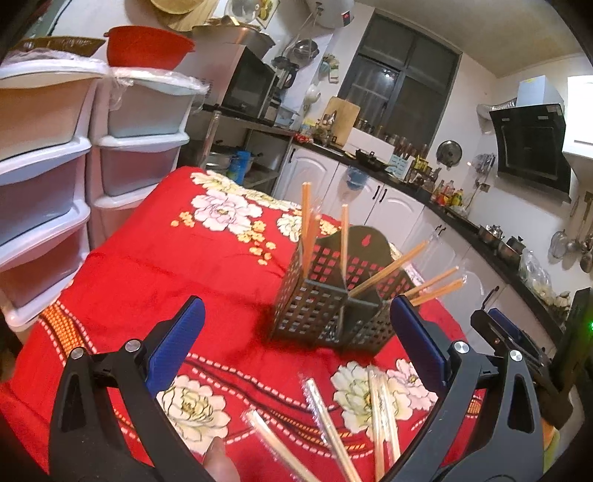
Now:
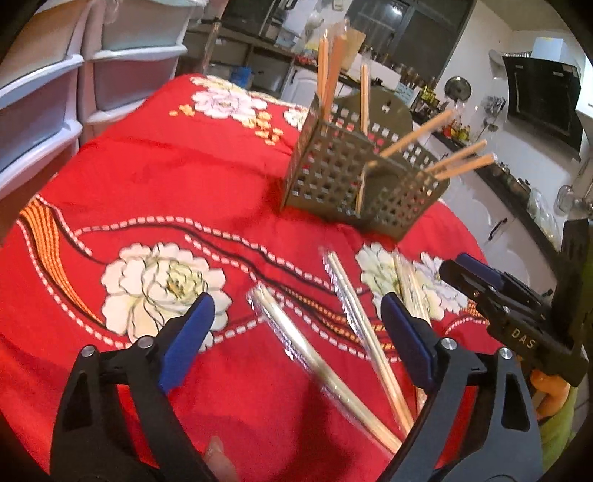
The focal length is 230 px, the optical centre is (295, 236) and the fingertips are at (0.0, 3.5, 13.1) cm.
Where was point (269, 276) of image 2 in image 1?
[258, 401]
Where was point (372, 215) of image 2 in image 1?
[349, 339]
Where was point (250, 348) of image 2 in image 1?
[244, 451]
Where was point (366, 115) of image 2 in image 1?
[345, 256]
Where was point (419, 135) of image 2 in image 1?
[393, 269]
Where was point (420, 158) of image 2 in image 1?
[394, 285]
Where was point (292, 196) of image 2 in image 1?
[279, 329]
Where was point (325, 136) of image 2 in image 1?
[305, 290]
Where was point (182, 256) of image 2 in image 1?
[192, 384]
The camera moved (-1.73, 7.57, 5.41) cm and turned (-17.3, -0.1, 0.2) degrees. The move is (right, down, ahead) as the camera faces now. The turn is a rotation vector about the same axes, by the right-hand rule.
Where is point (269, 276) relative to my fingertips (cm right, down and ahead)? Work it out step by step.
In image 1: (258, 401)
Lens distortion: too large to triangulate
Depth ≈ 18.0 cm
Right of the camera = (x - centre x) * depth / focal length = (269 - 295) * 18.0 / 230 = -2.0 cm
Down from the camera = (y - centre y) * depth / focal length = (276 - 236) * 18.0 / 230 = 3.1 cm
Offset = (right, down, depth) - fingertips = (-2.0, 3.1, 18.0) - (0.0, 3.5, 13.1) = (-2.0, -0.4, 4.9) cm
Between the fingers? no
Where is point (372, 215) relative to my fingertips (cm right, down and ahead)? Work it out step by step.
In image 1: (349, 339)
Lens distortion: too large to triangulate
Depth ≈ 26.5 cm
Right of the camera ≈ 9.2 cm
Down from the camera ≈ -2.6 cm
Offset = (right, down, depth) - fingertips = (9.2, -2.6, 26.5) - (0.0, 3.5, 13.1) = (9.2, -6.1, 13.4) cm
Between the fingers? no
